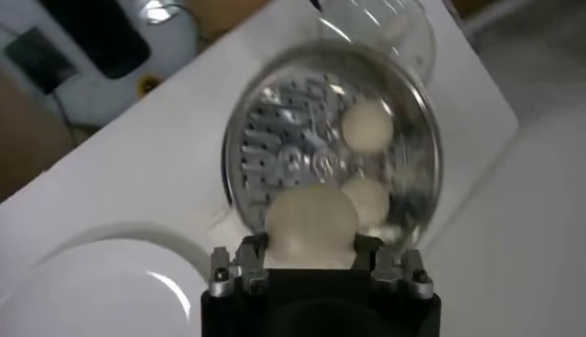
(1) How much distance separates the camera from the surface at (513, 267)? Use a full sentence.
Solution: The camera sees the surface at (513, 267) at a depth of 49.2 centimeters.
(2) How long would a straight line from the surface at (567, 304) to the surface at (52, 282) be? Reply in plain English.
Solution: Straight-line distance, the surface at (567, 304) to the surface at (52, 282): 72.4 centimeters.
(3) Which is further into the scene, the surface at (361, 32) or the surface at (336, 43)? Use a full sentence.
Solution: Of the surface at (361, 32) and the surface at (336, 43), the one farther from the camera is the surface at (361, 32).
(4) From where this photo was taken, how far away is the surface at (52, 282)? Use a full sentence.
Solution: Looking through the camera, the surface at (52, 282) is about 43.9 centimeters away.
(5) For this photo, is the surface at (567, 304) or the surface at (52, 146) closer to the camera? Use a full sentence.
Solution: For the surface at (567, 304) versus the surface at (52, 146), closer to the camera is the surface at (567, 304).
